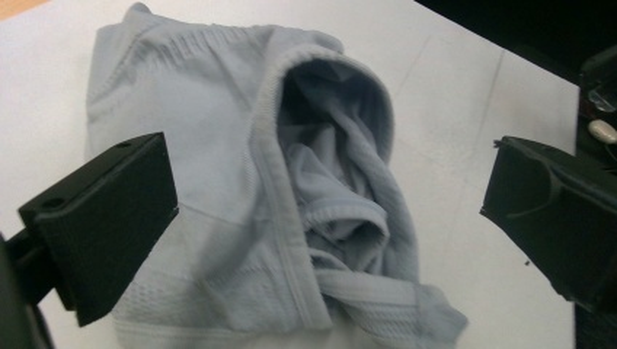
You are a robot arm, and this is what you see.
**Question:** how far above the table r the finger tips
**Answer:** The tips are 5 inches up.

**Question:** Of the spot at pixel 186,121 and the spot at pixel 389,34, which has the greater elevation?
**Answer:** The spot at pixel 186,121 is higher.

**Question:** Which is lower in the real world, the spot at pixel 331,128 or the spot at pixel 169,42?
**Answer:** The spot at pixel 331,128 is lower.

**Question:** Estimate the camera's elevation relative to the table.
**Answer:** It's 8 inches up.

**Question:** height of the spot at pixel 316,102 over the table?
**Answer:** It's 2 inches up.

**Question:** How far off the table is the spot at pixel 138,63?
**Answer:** It's 2 inches up.

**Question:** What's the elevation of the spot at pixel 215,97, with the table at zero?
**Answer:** It's 3 inches up.

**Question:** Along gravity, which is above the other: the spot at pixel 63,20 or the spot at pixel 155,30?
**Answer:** It's the spot at pixel 155,30.

